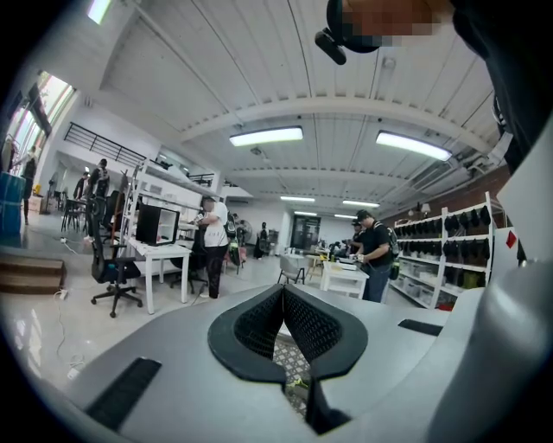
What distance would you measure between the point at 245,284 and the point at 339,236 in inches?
147.25

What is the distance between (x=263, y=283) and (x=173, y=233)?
199.4cm

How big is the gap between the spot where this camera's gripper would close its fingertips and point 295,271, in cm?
220.0

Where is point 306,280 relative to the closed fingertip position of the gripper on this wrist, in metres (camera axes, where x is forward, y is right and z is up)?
(3.064, 0.715, -1.518)

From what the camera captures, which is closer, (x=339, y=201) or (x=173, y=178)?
(x=173, y=178)

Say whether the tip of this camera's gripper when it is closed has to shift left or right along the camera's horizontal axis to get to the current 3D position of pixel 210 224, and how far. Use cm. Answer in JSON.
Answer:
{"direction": "left", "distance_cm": 94.1}

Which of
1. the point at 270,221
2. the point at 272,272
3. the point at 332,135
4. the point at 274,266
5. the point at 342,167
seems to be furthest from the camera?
the point at 270,221

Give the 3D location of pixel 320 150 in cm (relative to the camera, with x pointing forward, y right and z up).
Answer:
(230.8, 83.0, 135.4)

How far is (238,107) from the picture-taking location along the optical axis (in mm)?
1522

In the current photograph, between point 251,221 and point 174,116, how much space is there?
4141mm

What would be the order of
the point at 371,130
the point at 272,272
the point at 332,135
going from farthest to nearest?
the point at 272,272
the point at 332,135
the point at 371,130

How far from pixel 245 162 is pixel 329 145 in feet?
6.830

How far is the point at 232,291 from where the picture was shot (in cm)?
206.0

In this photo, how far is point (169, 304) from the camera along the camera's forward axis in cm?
120.5

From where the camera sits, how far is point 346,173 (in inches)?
111.03

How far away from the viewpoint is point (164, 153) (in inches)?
228.97

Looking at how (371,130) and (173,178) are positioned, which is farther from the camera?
(173,178)

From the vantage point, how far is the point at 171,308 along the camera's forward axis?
1143 millimetres

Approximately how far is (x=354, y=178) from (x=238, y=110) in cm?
277.5

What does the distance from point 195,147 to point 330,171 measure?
3.221 m

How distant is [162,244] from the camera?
132.7 cm

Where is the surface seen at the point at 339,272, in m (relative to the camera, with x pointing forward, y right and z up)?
(1.573, 0.804, -0.699)

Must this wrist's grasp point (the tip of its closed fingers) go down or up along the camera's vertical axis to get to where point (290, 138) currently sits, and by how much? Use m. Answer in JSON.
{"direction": "up", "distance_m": 1.183}

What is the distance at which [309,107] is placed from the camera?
48.84 inches

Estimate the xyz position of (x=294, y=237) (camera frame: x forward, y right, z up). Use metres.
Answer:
(5.085, 0.622, -0.678)

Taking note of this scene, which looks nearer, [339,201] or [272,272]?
[272,272]

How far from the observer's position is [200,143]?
2396 mm
